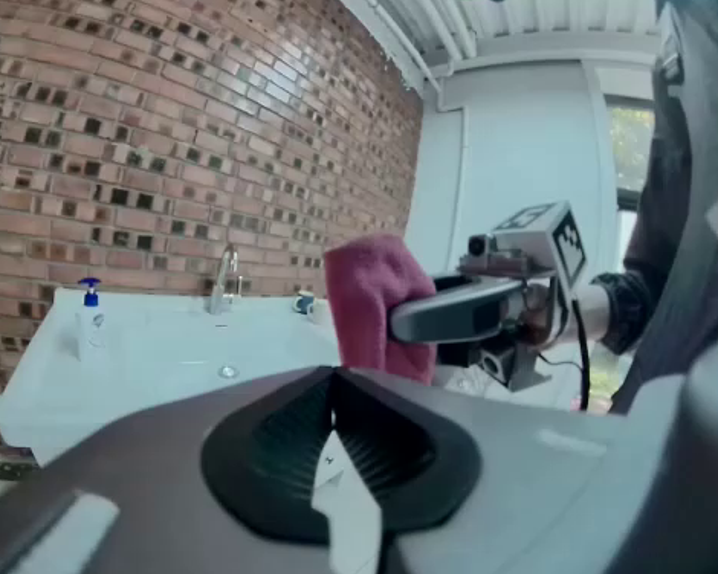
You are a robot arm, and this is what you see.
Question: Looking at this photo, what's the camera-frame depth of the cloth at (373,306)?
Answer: Depth: 14.7 cm.

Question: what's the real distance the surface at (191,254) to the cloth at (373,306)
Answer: 76.2 cm or so.

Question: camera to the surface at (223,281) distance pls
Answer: It's roughly 69.2 cm from the lens.

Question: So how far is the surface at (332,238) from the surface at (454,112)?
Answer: Best guess: 155.5 cm.

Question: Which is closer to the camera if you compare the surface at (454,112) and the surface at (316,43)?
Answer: That's the surface at (316,43).

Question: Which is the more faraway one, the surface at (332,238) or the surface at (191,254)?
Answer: The surface at (332,238) is more distant.

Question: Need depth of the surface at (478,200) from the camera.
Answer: Close to 148.9 cm.

